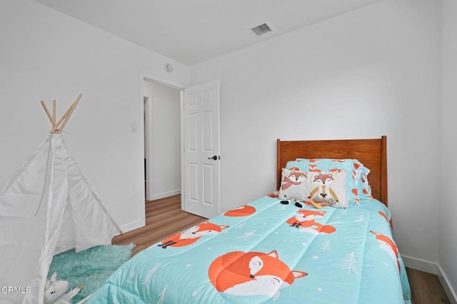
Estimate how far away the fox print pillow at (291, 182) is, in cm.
204.9
